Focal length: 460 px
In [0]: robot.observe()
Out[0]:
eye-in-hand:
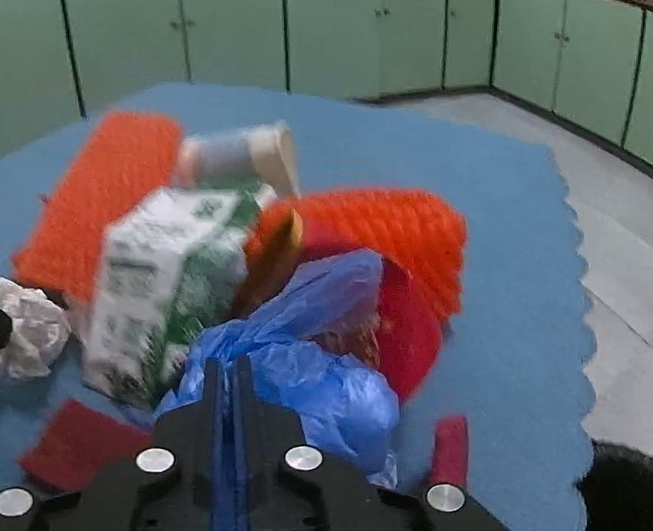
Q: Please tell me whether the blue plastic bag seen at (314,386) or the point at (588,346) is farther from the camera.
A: The point at (588,346) is further away.
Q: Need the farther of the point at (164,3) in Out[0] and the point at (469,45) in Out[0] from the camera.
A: The point at (469,45) in Out[0] is the farther one.
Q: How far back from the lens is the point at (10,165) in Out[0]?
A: 0.405 m from the camera.
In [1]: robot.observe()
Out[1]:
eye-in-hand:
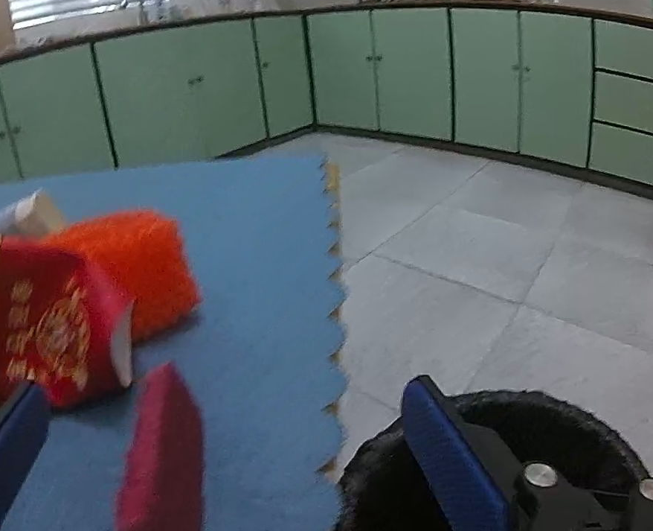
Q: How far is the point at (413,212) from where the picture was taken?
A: About 1.674 m.
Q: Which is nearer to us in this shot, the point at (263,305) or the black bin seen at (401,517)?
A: The point at (263,305) is closer to the camera.
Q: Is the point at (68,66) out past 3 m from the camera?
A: No
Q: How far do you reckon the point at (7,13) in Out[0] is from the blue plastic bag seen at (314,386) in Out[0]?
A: Best guess: 1.665 m.
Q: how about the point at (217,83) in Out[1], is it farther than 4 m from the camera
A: No
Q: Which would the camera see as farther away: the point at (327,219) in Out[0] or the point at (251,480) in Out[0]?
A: Probably the point at (327,219) in Out[0].
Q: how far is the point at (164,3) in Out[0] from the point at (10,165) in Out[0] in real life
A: approx 1.357 m
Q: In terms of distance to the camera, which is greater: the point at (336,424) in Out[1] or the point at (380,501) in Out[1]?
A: It would be the point at (380,501) in Out[1].
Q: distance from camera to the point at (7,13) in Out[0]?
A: About 1.085 m.
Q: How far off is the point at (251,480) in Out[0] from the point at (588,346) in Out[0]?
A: I'd say 0.226 m.
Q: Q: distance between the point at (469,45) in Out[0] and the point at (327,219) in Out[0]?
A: Roughly 2.541 m in a straight line.
